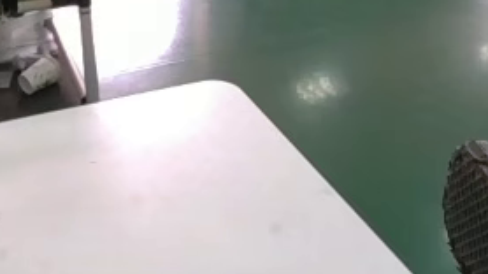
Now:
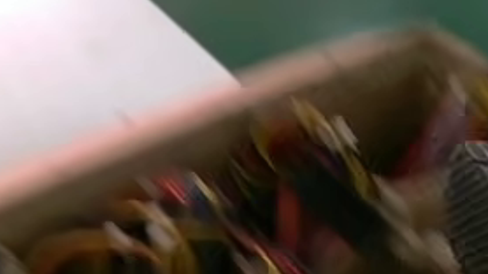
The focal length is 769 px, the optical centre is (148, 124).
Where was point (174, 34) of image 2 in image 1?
[349, 210]
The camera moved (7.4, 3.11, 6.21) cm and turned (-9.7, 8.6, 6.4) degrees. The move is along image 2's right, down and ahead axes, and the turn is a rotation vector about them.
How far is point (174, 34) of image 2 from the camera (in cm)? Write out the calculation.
Match in image 1: (349, 210)
Lens distortion: small
Corrected for the turn = (349, 210) rotated by (9.7, -8.6, -6.4) degrees = (230, 63)
Shift in x = 230 - 174 = 56 px
Pixels from centre = 230 - 148 = 82 px
Depth = (focal length * move right - pixels from centre * move ahead) / shift = (769 * 7.4 - 82 * 6.21) / 56 = (5690.6 - 509.22) / 56 = 5181.38 / 56 = 92.5 cm
